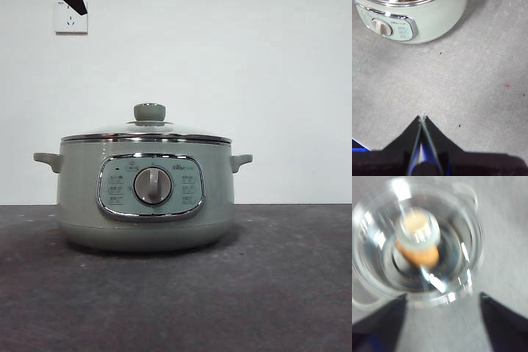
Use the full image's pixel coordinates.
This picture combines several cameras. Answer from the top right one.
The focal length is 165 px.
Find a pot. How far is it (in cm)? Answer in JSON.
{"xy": [428, 21], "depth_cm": 29.9}
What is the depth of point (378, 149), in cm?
33.8
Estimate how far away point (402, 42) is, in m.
0.367
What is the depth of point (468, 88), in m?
0.356
